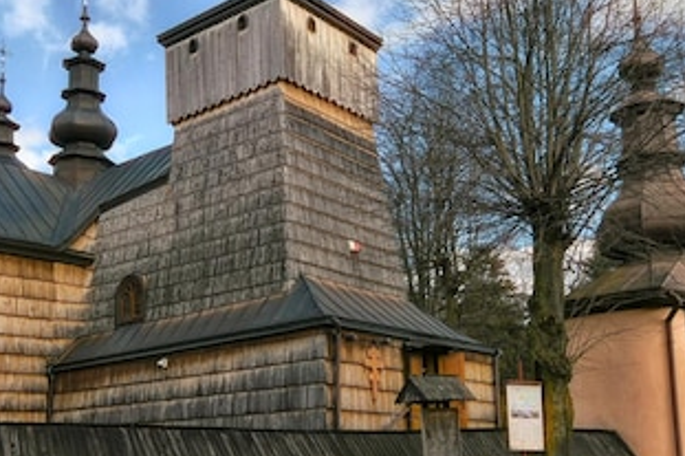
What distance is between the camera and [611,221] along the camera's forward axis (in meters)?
18.8

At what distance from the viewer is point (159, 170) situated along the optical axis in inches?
856

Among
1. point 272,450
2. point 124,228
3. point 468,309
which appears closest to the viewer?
point 272,450

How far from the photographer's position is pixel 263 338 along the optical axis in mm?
16835

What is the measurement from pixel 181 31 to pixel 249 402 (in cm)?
823

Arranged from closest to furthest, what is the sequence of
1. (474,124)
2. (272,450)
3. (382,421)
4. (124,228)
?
(272,450)
(474,124)
(382,421)
(124,228)

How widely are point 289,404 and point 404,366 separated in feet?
8.13

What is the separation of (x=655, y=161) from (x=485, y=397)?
22.9 feet

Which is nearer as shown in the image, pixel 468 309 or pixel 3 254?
pixel 3 254

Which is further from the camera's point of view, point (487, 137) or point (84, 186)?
point (84, 186)

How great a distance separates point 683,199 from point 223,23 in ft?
29.7

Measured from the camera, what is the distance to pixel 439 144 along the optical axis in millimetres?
15432

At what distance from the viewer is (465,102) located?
1418cm

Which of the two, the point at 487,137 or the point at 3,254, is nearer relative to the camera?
the point at 487,137

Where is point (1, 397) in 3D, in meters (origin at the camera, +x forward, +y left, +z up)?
(19.09, 6.34, -3.17)

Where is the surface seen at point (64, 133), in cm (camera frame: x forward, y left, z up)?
(2631, 715, 243)

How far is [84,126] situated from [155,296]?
842 centimetres

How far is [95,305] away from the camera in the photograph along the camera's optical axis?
68.5 feet

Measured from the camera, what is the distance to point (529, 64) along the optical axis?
13933 millimetres

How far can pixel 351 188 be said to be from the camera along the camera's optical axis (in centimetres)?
2020

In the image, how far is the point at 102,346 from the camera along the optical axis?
1961cm

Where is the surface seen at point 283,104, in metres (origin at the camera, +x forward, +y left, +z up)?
(19.08, 1.09, 2.26)

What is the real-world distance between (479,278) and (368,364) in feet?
41.2
